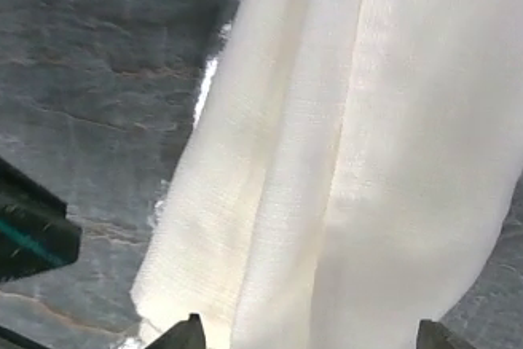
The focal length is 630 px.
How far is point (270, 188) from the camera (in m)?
0.182
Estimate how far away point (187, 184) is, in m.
0.205
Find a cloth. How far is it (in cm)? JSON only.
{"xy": [410, 23], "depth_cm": 16.8}
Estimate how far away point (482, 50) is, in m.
0.173
